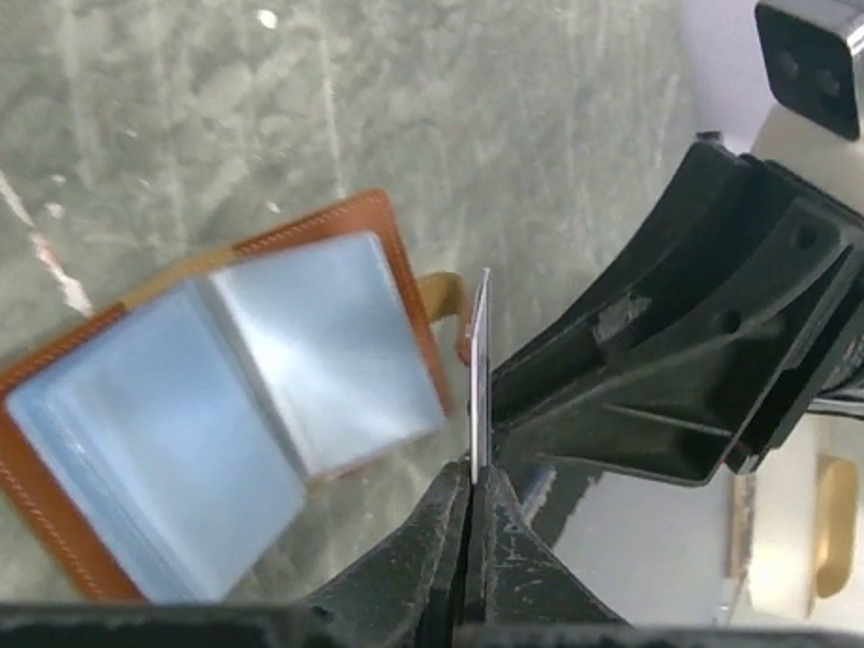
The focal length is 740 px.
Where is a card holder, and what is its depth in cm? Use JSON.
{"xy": [153, 478], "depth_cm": 22.5}
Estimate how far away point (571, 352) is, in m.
0.246
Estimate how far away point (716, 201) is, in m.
0.241
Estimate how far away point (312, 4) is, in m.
0.287
